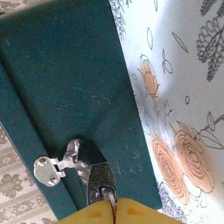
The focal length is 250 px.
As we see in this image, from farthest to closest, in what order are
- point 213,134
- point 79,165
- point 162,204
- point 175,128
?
point 162,204 > point 79,165 > point 175,128 > point 213,134

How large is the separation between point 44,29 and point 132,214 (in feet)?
0.286

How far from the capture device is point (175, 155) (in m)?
0.114

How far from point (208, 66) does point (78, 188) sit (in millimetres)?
123

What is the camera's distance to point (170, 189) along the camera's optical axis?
14.6 cm

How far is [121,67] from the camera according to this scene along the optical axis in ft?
0.440

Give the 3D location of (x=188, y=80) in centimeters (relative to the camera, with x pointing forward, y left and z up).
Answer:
(7.5, -2.3, 0.9)

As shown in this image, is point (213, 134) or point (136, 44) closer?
point (213, 134)

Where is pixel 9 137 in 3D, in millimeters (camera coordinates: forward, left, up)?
(131, 55, -14)

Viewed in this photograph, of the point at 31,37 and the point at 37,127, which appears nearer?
the point at 31,37

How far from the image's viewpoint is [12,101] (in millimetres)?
122

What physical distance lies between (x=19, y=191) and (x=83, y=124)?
24.77 inches

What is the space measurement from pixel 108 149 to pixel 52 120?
4.0cm

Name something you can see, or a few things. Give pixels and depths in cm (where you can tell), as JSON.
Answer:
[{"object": "key", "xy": [112, 197]}, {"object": "small silver clasp", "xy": [46, 171], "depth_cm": 14.1}]

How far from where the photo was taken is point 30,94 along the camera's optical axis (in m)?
0.123

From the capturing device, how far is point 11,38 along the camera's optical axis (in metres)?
0.109

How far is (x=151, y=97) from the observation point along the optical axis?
4.56 inches

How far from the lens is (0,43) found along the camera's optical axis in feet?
0.357
